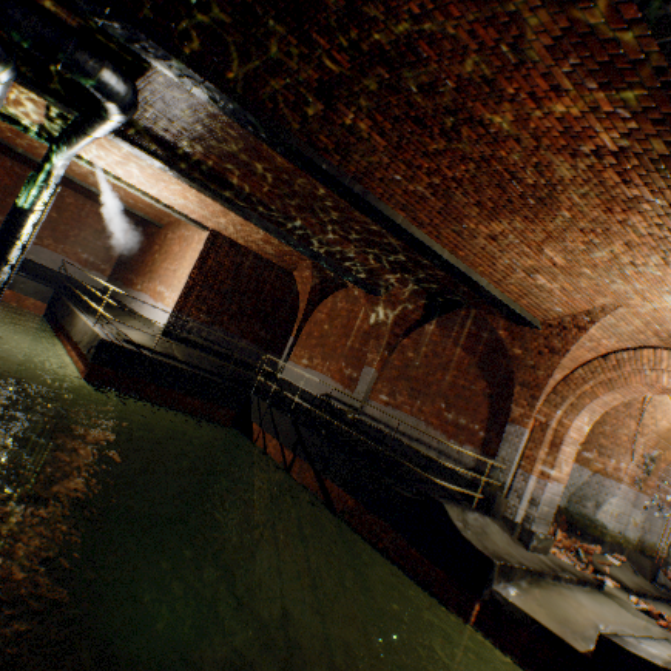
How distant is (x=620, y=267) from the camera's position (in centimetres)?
757

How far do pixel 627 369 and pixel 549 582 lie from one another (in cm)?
433

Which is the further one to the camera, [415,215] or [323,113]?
[415,215]

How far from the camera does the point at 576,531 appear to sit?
15198 mm

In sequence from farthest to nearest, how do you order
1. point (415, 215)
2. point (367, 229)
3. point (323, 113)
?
1. point (367, 229)
2. point (415, 215)
3. point (323, 113)

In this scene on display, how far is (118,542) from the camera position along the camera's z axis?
13357mm

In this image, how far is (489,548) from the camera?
9.55 metres

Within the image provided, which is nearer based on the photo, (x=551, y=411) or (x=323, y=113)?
(x=323, y=113)

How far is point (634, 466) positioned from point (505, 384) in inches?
220

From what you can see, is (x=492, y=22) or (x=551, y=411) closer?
(x=492, y=22)

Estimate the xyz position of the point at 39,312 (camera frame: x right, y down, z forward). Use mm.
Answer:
(-12843, -1038, 20343)

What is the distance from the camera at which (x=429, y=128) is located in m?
5.75

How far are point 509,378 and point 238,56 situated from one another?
384 inches

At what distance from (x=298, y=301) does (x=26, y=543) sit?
37.1 feet

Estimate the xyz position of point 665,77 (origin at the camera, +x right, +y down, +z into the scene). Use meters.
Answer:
(2.28, -1.81, 3.47)

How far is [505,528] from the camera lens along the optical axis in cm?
1106

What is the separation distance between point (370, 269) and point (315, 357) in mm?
5469

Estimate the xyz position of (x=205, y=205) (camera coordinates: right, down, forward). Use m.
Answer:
(-4.02, -4.04, 14.64)

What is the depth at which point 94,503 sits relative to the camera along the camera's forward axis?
13563mm

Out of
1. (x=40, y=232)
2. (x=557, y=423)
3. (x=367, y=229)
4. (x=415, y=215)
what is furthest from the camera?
(x=40, y=232)

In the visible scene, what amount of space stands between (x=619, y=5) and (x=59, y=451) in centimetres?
1423

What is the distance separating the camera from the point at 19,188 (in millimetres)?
20610

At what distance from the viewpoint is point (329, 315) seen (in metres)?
18.2
